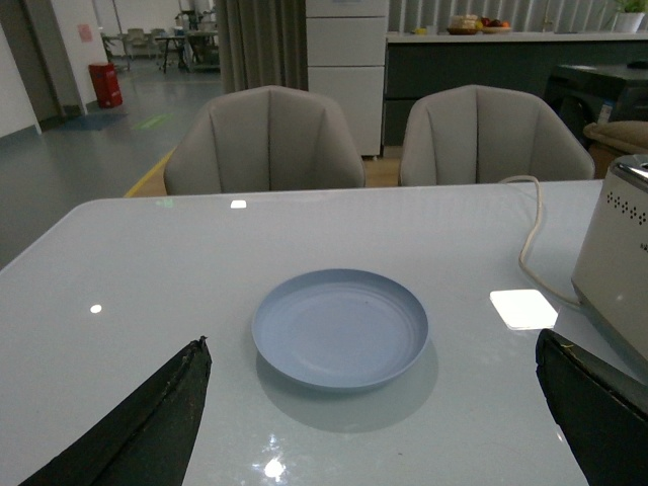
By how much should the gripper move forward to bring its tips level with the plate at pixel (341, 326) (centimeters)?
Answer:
29 cm
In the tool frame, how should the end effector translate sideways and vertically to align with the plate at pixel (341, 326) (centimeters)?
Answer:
right: 1 cm; down: 25 cm
